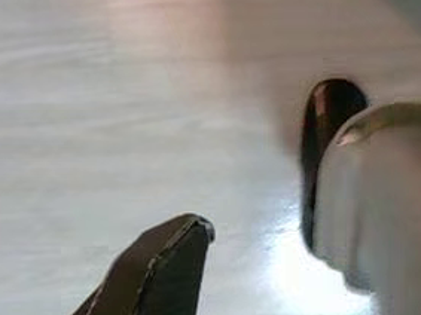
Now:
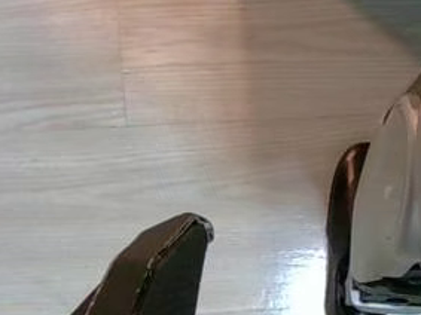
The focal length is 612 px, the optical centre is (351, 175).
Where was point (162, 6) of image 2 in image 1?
out of view
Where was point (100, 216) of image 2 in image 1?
[89, 148]
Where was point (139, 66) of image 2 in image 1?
[121, 6]
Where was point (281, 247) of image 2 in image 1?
[259, 177]
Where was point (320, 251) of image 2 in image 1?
[294, 181]
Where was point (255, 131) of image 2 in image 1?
[232, 68]
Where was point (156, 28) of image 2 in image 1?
out of view
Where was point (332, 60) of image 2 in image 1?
[303, 0]
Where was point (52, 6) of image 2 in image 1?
out of view
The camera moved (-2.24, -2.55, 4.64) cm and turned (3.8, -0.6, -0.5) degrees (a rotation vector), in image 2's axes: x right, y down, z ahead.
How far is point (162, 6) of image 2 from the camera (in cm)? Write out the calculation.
Same point in image 1: out of view, so can't triangulate
Estimated depth ~ 54.3 cm
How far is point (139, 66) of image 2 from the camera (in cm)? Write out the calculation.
Same point in image 1: (121, 6)
Lens distortion: small
With the camera's turn undone = (121, 6) rotated by (-3.8, 0.6, 0.5) degrees = (133, 48)
Parallax in y = 48 - 66 = -18 px
Pixels from centre = 48 - 175 = -127 px
Depth = (focal length * move down - pixels from centre * move ahead) / parallax = (612 * (-2.55) - (-127) * 4.64) / (-18) = (-1560.6 - (-589.28)) / (-18) = -971.32 / (-18) = 54.0 cm
